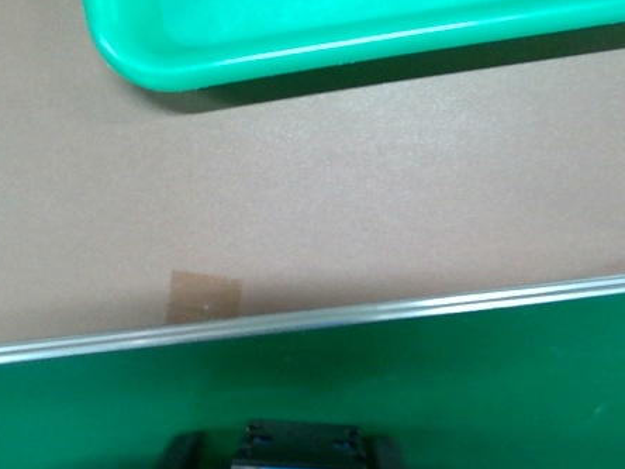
Operator: What's the camera depth reading for the spot at (80, 154) in millimeters? Roughly is fine. Number only.
Robot: 225
Operator: Which is closest to the camera between the spot at (258, 147) and the spot at (601, 323)?
Robot: spot at (601, 323)
Operator: The spot at (380, 166) is how far from the camera in millimeters? Roughly is fine. Number only.
Robot: 219
Operator: Would you say the spot at (206, 165) is behind the spot at (458, 335), depth-wise, from the camera's view? Write 1 for yes and 0 for no.
Robot: 1
